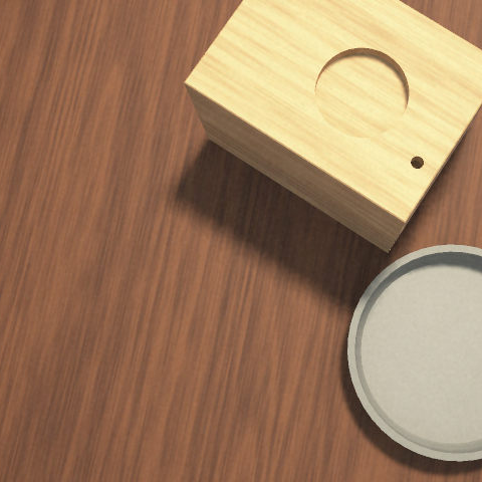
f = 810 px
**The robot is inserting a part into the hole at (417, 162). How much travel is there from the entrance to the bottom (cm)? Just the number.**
0.6

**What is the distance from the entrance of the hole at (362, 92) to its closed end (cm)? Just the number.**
0.5

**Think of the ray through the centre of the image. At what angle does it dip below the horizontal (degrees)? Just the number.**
79

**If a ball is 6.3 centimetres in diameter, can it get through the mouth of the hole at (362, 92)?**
nope

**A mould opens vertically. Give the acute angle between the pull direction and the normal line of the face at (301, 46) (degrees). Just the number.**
0

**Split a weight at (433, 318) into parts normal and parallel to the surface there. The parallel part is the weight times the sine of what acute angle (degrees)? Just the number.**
0

